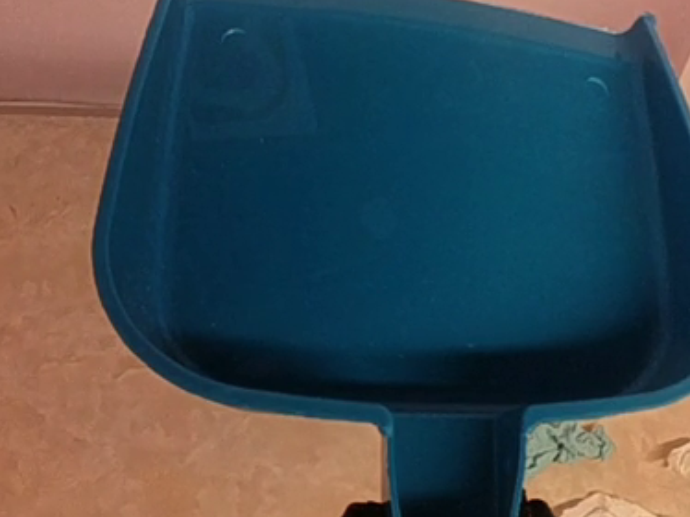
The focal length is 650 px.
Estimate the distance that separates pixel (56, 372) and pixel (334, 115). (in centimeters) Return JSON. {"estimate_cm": 35.4}
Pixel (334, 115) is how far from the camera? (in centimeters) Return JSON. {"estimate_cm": 13.4}
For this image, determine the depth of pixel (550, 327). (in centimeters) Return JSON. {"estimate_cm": 11.9}
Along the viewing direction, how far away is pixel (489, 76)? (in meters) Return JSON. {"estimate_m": 0.141}
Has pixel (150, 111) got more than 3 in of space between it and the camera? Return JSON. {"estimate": true}
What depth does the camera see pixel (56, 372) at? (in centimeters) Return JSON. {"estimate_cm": 40.9}
